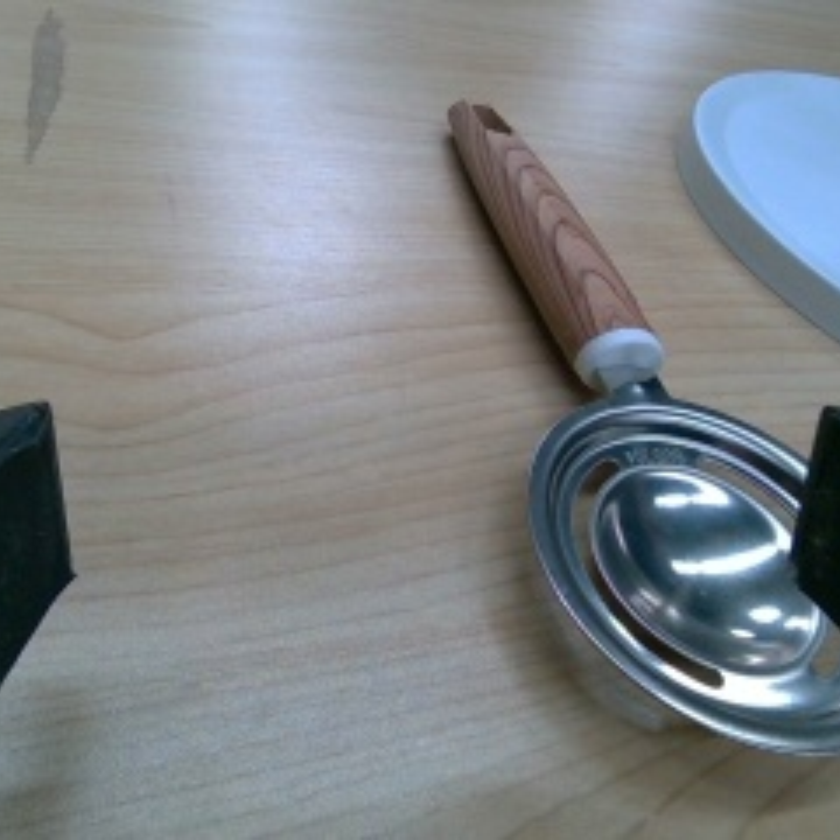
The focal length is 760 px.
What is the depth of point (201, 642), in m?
0.122
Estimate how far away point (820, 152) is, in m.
0.275
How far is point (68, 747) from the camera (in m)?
0.108
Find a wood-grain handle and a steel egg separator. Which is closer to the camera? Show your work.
Wood-grain handle: pixel (568, 271), depth ≈ 17.7 cm
Steel egg separator: pixel (666, 488), depth ≈ 14.4 cm
Depths: 14.4 < 17.7
Closer: steel egg separator
